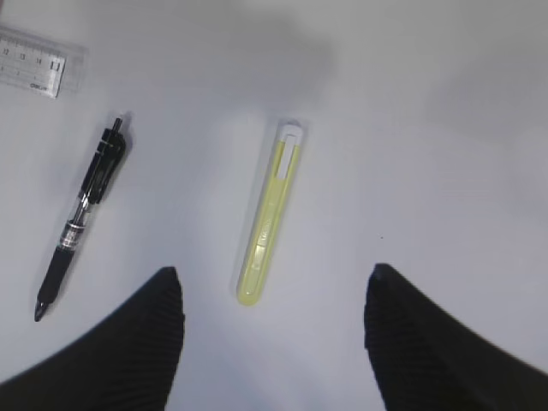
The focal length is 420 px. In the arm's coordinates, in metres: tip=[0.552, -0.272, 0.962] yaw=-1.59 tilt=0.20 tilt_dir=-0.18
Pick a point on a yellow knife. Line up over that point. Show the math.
Yellow knife: at (270, 223)
Going straight down, the gripper lands at: (258, 171)
Offset right in the image ≈ 0.008 m
Offset up in the image ≈ -0.034 m
Image right, in the arm's axes = (cos(yaw), sin(yaw)) = (cos(-1.59), sin(-1.59)) = (-0.019, -1.000)
Image up, in the arm's axes = (-sin(yaw), cos(yaw)) = (1.000, -0.019)
Move = offset right × image right + offset up × image up = 0.008 × (-0.019, -1.000) + (-0.034) × (1.000, -0.019) = (-0.034, -0.007) m
New position = tip + move = (0.552, -0.272) + (-0.034, -0.007) = (0.518, -0.279) m
Length of the move = √((-0.034)² + (-0.007)²) = 0.035 m
Lined up to begin with (within 0.02 m)? 0.035 ≥ 0.02, so no
